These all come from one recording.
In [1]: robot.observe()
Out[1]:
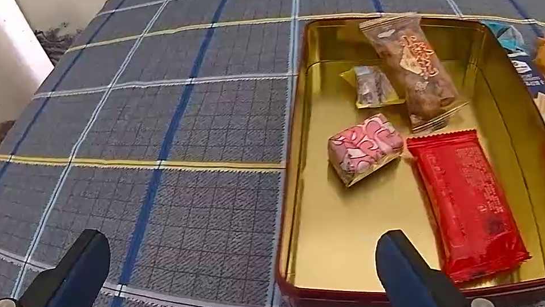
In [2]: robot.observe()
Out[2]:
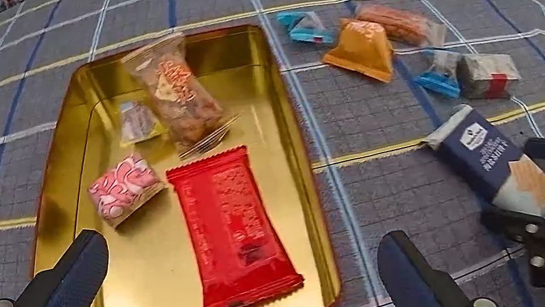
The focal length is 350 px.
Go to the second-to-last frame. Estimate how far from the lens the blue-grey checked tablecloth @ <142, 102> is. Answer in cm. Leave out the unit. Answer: 34.9
